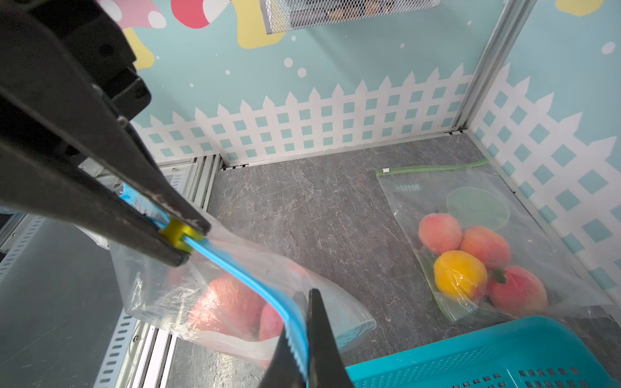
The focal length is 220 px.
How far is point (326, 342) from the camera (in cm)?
7.0
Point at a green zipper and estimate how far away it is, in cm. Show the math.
Position in the image: (415, 168)
Edge pixels: (375, 173), (488, 162)
Apparent span = √((488 - 375)² + (173 - 162)²) = 114 px
True span ≈ 26.8 cm
Distance = focal length · true span / apparent span = 220 · 26.8 / 114 = 51.7 cm
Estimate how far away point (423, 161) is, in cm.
55.5
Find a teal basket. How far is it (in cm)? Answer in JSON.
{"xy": [525, 353], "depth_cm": 28.6}
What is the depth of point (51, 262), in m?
0.51
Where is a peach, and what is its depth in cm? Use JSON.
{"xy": [438, 227], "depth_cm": 39.3}
